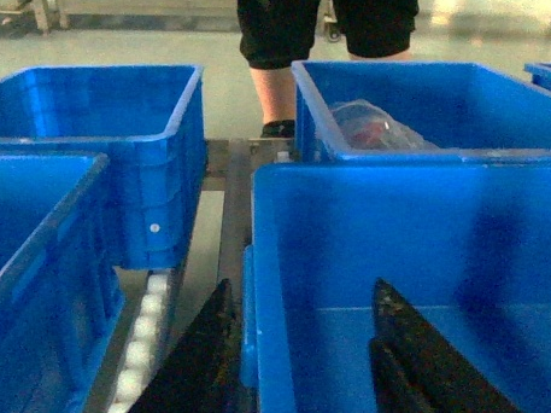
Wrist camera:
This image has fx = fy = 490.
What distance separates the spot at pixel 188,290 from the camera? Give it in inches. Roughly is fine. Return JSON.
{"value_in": 23}
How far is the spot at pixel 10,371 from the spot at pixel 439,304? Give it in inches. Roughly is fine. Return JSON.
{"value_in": 15}
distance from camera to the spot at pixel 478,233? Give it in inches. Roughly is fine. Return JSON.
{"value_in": 19}
